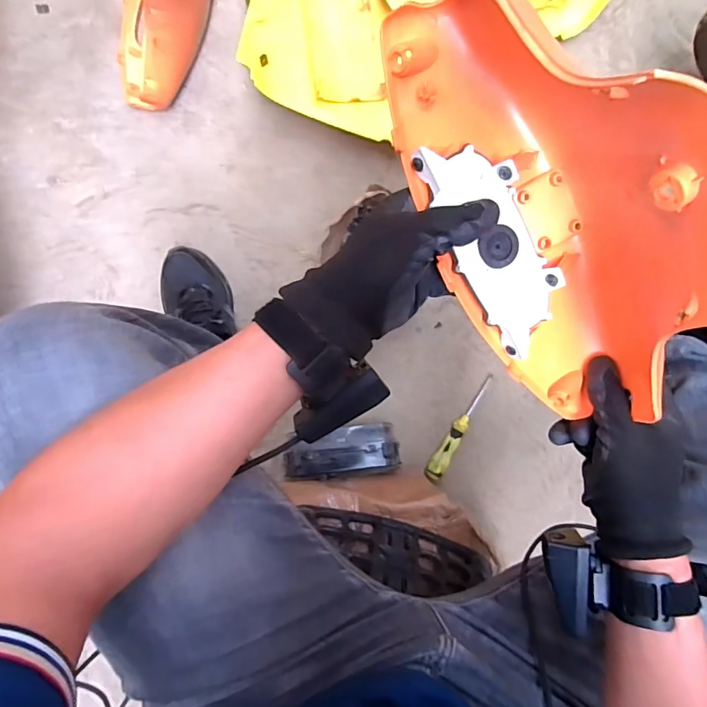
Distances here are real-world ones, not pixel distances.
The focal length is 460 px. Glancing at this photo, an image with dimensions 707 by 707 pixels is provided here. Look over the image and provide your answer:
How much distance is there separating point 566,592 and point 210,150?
30.67 inches

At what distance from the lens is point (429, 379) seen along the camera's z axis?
2.633 ft

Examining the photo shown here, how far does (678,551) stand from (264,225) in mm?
690

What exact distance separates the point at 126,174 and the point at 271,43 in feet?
0.998

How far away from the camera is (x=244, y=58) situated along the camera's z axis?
647 mm

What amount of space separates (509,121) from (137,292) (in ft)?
2.159

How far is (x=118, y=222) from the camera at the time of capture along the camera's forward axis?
2.566 feet

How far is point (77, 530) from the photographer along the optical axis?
235mm

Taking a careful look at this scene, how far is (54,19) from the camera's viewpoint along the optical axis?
2.452 feet

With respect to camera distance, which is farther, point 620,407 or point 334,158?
point 334,158

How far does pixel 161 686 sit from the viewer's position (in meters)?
0.337

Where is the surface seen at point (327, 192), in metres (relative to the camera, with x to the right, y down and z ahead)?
(-0.035, -0.261, 0.756)

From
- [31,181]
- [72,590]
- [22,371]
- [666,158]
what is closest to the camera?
[666,158]

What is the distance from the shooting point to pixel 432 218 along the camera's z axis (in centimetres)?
27.6

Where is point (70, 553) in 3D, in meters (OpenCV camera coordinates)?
(-0.132, 0.095, 0.233)

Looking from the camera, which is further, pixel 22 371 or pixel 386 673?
pixel 386 673

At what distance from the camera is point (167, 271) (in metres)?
0.743

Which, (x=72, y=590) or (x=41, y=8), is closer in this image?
(x=72, y=590)

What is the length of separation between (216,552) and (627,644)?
29.4 cm

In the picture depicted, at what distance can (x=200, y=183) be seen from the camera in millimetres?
777

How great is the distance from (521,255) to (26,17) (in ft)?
2.786

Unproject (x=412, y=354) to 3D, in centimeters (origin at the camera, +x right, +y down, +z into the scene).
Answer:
(10.9, 0.1, 80.1)

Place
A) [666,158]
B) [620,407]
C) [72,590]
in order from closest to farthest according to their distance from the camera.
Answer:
1. [666,158]
2. [72,590]
3. [620,407]
